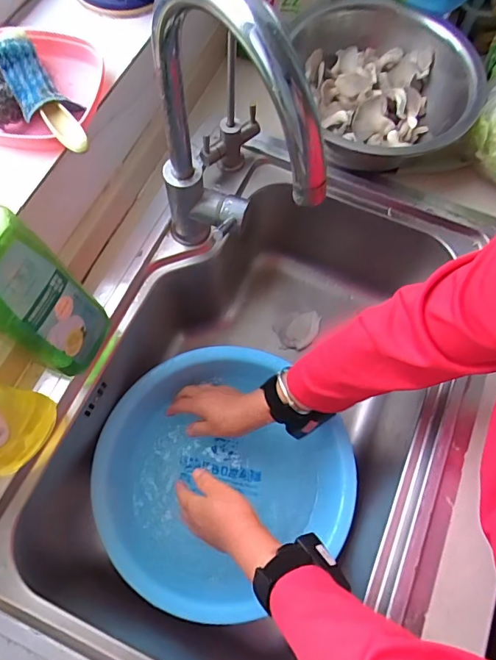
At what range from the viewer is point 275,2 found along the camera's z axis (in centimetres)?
61.9

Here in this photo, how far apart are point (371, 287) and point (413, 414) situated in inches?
10.12

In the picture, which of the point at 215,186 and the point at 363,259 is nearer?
the point at 215,186

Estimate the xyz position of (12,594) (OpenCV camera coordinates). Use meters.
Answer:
(-0.242, 0.271, 0.450)

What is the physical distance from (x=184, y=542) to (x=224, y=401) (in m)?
0.204

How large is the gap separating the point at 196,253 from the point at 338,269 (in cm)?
27.2

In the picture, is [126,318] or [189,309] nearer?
[126,318]

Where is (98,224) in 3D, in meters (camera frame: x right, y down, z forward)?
(-0.192, -0.135, 0.567)

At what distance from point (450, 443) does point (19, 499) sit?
0.489 m

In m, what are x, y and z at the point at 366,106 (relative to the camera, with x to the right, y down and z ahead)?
(0.157, -0.299, 0.593)

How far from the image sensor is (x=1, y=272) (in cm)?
35.7

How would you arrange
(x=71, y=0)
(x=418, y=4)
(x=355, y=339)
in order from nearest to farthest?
1. (x=355, y=339)
2. (x=71, y=0)
3. (x=418, y=4)

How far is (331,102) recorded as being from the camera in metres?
0.618

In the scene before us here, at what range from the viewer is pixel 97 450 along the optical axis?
60.2cm

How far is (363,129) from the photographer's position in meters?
0.603

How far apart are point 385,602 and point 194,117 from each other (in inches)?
27.83

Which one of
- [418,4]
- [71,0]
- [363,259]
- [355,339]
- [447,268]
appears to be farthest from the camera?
[363,259]

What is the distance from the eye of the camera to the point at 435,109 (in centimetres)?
62.8

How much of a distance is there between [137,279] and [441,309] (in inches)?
14.62

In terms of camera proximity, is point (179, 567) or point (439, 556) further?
point (179, 567)

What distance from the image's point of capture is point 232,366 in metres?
0.649

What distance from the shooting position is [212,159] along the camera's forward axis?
1.932 ft

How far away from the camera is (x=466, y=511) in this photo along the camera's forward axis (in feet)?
1.607
